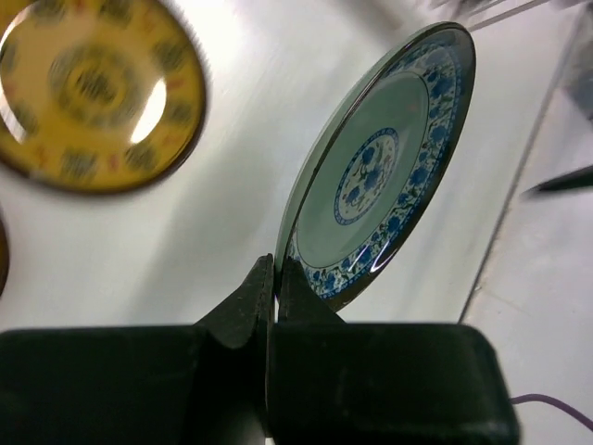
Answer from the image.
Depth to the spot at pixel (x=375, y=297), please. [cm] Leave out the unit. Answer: 37.8
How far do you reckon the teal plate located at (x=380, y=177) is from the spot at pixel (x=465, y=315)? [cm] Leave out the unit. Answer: 33.1
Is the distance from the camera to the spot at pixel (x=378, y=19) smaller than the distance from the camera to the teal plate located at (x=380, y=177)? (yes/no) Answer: No.
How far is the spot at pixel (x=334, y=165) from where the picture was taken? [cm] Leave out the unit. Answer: 15.0
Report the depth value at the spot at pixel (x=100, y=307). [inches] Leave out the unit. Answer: 10.3
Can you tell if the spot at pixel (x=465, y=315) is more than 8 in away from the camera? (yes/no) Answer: Yes.
